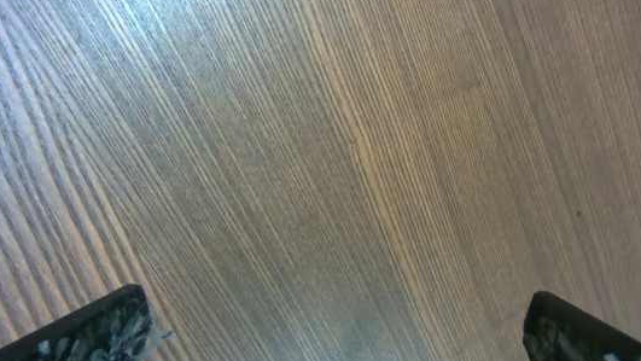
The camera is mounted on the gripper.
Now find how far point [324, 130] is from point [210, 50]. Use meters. 0.072 meters
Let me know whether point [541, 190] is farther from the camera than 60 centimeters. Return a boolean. False
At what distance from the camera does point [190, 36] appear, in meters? 0.195 meters
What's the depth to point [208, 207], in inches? 8.1 inches
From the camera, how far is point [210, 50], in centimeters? 19.8 centimeters
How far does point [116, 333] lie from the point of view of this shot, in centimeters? 8.5 centimeters
